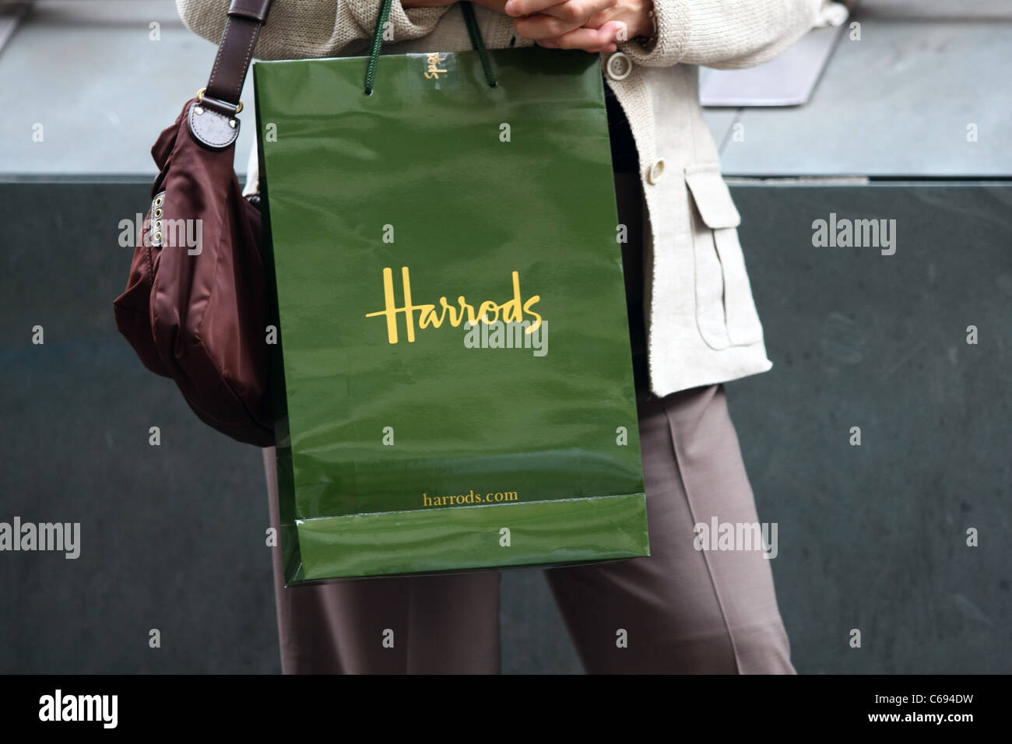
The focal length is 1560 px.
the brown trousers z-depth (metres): 1.47
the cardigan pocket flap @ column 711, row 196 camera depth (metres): 1.43
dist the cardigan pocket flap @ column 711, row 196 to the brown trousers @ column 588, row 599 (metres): 0.39
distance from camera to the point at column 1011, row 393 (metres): 2.07
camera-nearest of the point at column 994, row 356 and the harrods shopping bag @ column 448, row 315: harrods shopping bag @ column 448, row 315
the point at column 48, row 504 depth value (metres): 2.15
